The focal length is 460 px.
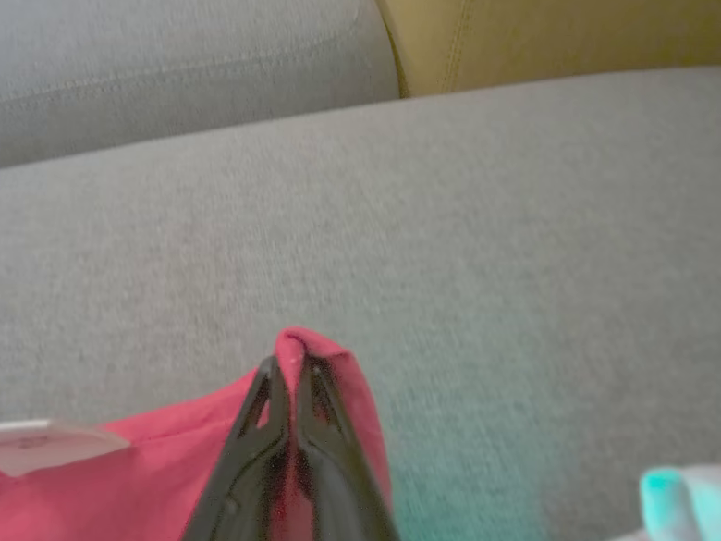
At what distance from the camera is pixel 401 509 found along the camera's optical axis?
11.4 cm

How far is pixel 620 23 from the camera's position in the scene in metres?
0.36

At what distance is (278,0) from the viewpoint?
0.38 meters

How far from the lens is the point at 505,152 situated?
213 mm

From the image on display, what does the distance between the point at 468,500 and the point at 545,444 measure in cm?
2.7

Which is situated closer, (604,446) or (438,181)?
(604,446)

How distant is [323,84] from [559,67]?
17.6 centimetres

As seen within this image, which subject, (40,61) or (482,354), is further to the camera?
(40,61)

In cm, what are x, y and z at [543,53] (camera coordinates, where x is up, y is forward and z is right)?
(15.7, 37.6, 13.1)

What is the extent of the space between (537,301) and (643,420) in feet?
0.15

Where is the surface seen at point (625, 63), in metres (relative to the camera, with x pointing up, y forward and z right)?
(0.152, 0.388, 0.194)

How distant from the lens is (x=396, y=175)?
201 mm

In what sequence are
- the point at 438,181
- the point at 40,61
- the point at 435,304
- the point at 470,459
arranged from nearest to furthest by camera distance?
the point at 470,459 < the point at 435,304 < the point at 438,181 < the point at 40,61

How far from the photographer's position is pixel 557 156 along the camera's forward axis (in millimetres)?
212

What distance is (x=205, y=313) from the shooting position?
0.489ft

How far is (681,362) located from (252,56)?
1.079 ft

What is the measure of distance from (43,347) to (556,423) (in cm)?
16.1

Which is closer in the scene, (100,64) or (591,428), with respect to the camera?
(591,428)

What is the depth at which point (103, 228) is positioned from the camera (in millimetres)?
176

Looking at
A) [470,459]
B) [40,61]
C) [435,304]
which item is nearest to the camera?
[470,459]

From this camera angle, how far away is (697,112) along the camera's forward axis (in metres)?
0.24

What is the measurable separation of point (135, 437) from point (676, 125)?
0.26m

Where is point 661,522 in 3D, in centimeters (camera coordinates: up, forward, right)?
(-4.3, 8.1, 5.2)
